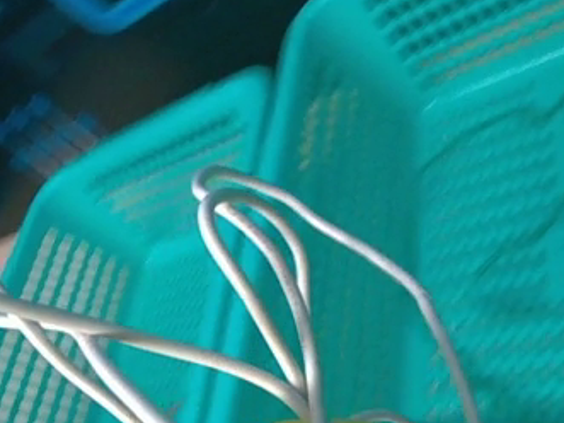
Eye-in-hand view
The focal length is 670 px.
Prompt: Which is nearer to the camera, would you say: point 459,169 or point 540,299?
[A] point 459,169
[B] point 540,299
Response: [B]

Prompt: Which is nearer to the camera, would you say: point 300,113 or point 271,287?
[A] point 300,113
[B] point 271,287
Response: [B]

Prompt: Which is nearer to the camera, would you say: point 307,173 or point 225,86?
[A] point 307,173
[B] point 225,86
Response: [A]

